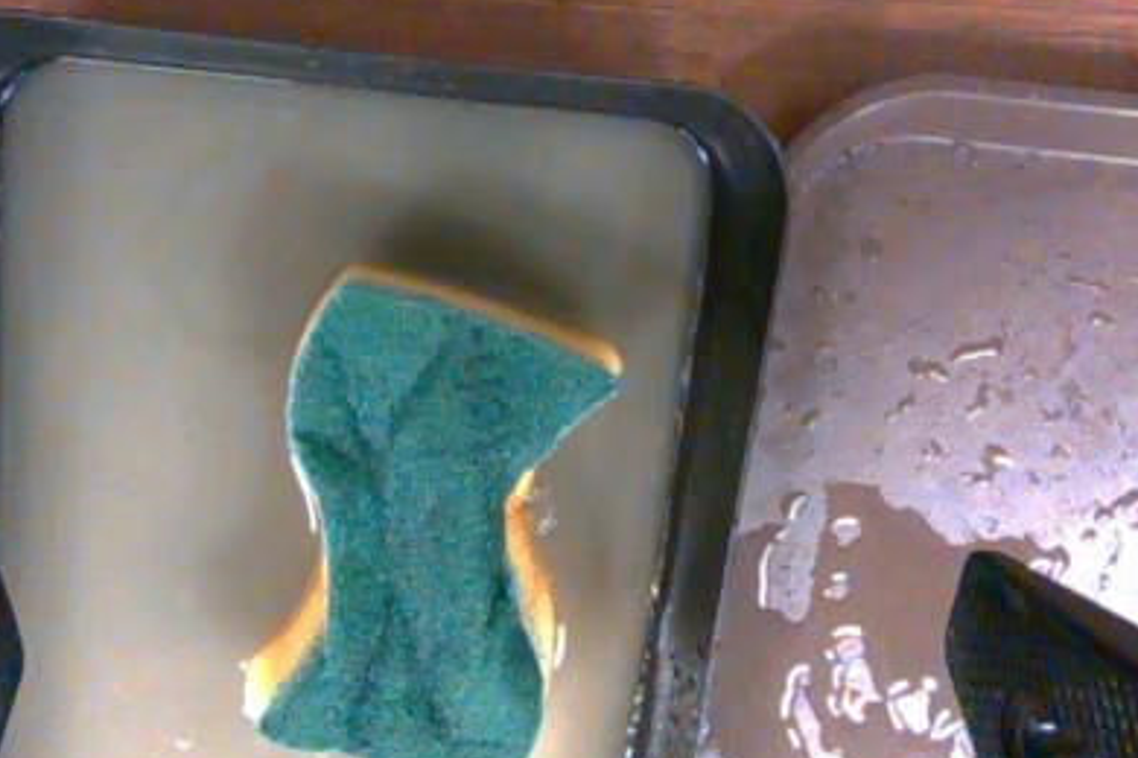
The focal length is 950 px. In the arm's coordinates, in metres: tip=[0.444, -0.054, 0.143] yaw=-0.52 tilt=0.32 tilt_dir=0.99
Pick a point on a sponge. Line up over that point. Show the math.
Sponge: at (444, 389)
Where the gripper would land: (474, 353)
Error right in the picture ≈ -0.006 m
Error up in the picture ≈ -0.008 m
Picture right, in the arm's axes = (cos(yaw), sin(yaw)) = (cos(-0.52), sin(-0.52)) = (0.868, -0.497)
Picture up, in the arm's axes = (-sin(yaw), cos(yaw)) = (0.497, 0.868)
Move = error right × picture right + error up × picture up = -0.006 × (0.868, -0.497) + (-0.008) × (0.497, 0.868) = (-0.009, -0.004) m
New position = tip + move = (0.444, -0.054) + (-0.009, -0.004) = (0.435, -0.058) m
Length of the move = √((-0.009)² + (-0.004)²) = 0.010 m
Already lined up (within 0.02 m)? 0.010 < 0.02, so yes
